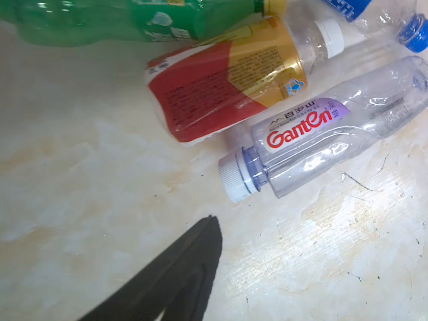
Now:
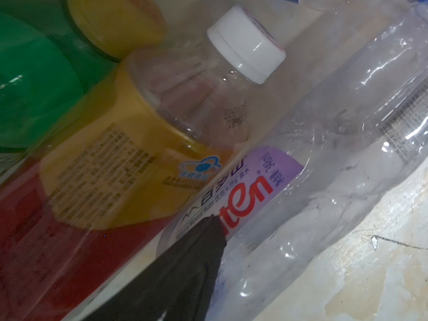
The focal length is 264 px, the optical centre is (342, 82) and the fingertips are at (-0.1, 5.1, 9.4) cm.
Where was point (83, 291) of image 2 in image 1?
[212, 128]
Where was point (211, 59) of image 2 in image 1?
[312, 36]
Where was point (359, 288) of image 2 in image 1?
[325, 204]
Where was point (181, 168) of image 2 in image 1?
[289, 81]
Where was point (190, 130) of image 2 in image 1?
[303, 64]
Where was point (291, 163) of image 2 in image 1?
[345, 108]
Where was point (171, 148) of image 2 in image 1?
[294, 69]
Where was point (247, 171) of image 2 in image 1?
[318, 106]
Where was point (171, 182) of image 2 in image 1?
[281, 87]
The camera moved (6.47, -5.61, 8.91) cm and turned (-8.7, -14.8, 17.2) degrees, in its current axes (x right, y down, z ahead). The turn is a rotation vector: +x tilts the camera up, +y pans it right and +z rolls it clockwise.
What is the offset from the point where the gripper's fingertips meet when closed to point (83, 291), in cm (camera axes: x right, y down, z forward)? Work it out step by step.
Match in image 1: (212, 128)
Lens distortion: small
Without the rotation = (212, 128) rotated by (8.7, 14.8, -17.2) degrees = (301, 109)
Parallax in x = 301 − 83 = 218 px
Pixels from centre = 301 − 342 = -41 px
Depth = (focal length × move right − pixels from centre × move ahead) ÷ parallax = (264 × 6.47 − (-41) × 8.91) ÷ 218 = (1708.08 − (-365.31)) ÷ 218 = 2073.39 ÷ 218 = 9.5 cm
Right of the camera ≈ -9.4 cm
Down from the camera ≈ 7.1 cm
Offset = (right, down, depth) − fingertips = (-9.4, 7.1, 9.5) − (-0.1, 5.1, 9.4) = (-9.3, 2.0, 0.1) cm
Between the fingers? no
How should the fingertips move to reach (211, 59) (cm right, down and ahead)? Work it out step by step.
Match in image 1: (312, 36)
Lens distortion: small
Without the rotation = (312, 36) rotated by (8.7, 14.8, -17.2) degrees = (361, -5)
Parallax in x = 361 − 211 = 150 px
Pixels from centre = 361 − 342 = 19 px
Depth = (focal length × move right − pixels from centre × move ahead) ÷ parallax = (264 × 6.47 − 19 × 8.91) ÷ 150 = (1708.08 − 169.29) ÷ 150 = 1538.79 ÷ 150 = 10.3 cm
Right of the camera = (x − centre x) × depth ÷ focal length = (211 − 342) × 10.3 ÷ 264 = -5.1 cm
Down from the camera = (y − centre y) × depth ÷ focal length = (59 − 82) × 10.3 ÷ 264 = -0.9 cm
Offset = (right, down, depth) − fingertips = (-5.1, -0.9, 10.3) − (-0.1, 5.1, 9.4) = (-5.0, -6.0, 0.9) cm
Between the fingers? no
